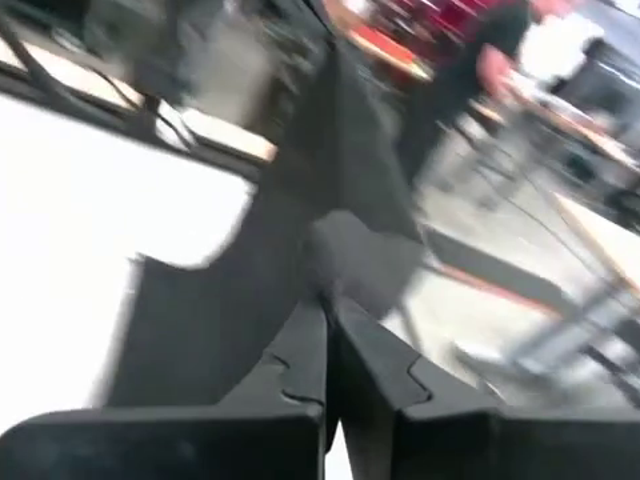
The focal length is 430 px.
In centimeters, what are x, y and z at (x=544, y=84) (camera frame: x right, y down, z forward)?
(212.7, -147.9, 427.3)

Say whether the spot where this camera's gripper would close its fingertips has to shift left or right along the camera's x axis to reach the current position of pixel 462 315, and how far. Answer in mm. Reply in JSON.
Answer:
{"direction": "right", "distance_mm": 881}

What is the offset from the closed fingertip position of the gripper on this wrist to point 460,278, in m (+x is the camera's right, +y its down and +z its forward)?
(0.989, 0.252, 3.042)

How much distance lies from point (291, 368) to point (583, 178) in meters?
5.259

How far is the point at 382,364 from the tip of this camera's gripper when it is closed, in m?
0.038

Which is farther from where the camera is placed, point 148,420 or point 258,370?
point 258,370

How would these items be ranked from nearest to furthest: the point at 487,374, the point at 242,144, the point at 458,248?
the point at 242,144
the point at 487,374
the point at 458,248

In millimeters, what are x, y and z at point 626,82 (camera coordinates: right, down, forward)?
(2798, -1452, 4175)

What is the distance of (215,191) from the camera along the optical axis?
75.7cm

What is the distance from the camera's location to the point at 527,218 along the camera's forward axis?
4.784 meters

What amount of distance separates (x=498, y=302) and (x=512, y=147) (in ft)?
6.758

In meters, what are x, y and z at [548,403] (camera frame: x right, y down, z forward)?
(1.308, 0.940, 2.571)

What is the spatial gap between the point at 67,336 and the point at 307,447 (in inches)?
18.95

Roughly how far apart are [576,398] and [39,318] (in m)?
3.008

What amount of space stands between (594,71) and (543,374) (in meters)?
2.993

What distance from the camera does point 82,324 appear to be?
447 millimetres

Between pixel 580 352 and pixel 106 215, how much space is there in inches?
111.29

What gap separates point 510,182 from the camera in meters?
4.688

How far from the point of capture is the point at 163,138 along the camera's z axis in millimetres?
743

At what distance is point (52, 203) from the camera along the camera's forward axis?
0.537m

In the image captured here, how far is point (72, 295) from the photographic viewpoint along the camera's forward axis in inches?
18.26

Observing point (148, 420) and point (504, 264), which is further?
point (504, 264)

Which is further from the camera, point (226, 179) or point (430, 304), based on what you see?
point (430, 304)

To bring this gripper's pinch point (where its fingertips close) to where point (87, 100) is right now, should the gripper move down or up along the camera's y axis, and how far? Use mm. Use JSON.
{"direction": "up", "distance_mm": 255}

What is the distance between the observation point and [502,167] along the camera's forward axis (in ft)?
15.274

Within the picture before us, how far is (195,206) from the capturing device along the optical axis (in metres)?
0.696

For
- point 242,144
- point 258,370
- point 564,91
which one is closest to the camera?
point 258,370
